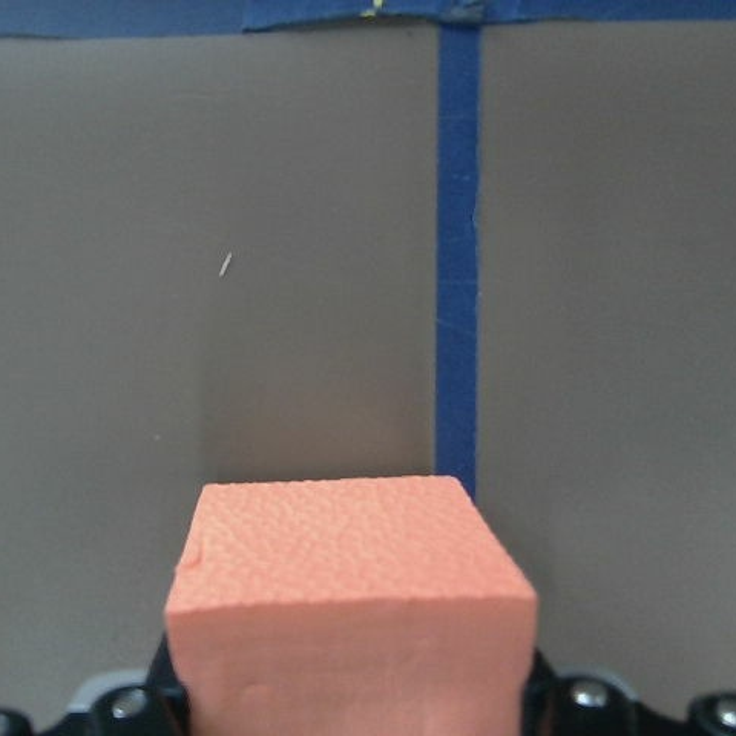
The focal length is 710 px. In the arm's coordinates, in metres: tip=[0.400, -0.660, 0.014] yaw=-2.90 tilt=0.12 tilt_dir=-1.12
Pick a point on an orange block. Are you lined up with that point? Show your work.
Orange block: at (359, 606)
Spot straight below the gripper: (334, 624)
Error right in the picture ~ 0.003 m
Error up in the picture ~ 0.018 m
Picture right, in the arm's axes = (cos(yaw), sin(yaw)) = (cos(-2.90), sin(-2.90)) = (-0.971, -0.239)
Picture up, in the arm's axes = (-sin(yaw), cos(yaw)) = (0.239, -0.971)
Move = error right * picture right + error up * picture up = 0.003 * (-0.971, -0.239) + 0.018 * (0.239, -0.971) = (0.001, -0.018) m
Goal = tip + move = (0.400, -0.660) + (0.001, -0.018) = (0.401, -0.678) m
Length of the move = sqrt(0.001**2 + (-0.018)**2) = 0.018 m
Lined up (within 0.02 m)? 0.018 < 0.02, so yes
